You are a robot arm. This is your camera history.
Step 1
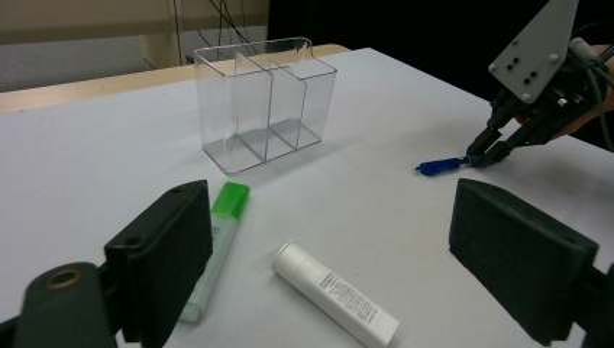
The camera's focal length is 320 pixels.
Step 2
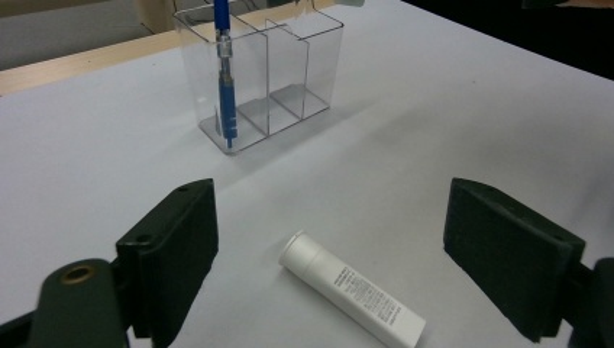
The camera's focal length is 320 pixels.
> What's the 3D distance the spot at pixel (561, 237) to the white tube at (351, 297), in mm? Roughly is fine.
126
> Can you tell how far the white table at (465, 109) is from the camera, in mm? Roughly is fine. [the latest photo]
351
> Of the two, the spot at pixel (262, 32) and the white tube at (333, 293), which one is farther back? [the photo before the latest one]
spot at pixel (262, 32)
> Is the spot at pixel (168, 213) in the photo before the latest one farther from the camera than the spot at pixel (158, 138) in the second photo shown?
No
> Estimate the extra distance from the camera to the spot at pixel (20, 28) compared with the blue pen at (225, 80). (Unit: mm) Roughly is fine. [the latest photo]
1612
